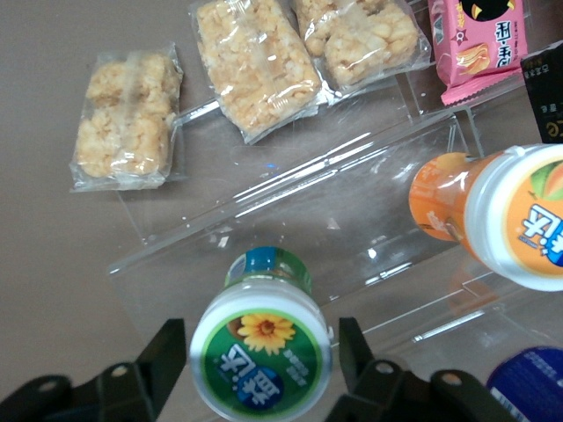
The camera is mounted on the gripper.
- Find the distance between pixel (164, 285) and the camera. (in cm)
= 29.7
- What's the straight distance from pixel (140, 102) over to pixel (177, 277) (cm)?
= 14.7
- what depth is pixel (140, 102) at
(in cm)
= 24.0
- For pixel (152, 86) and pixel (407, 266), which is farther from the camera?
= pixel (407, 266)
